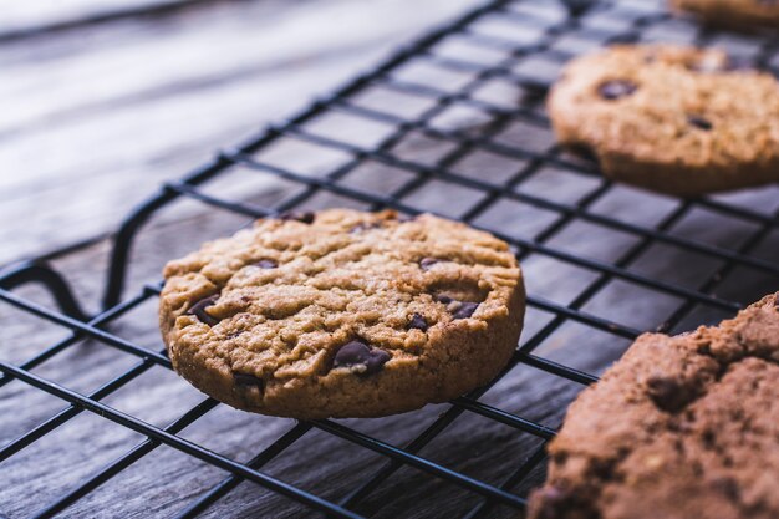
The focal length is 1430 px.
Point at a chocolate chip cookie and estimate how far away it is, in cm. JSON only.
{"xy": [344, 314], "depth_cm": 25.5}
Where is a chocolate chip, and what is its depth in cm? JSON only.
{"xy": [361, 357], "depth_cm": 24.5}
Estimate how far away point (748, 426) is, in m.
0.215
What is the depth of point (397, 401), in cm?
24.5
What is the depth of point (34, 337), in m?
0.311
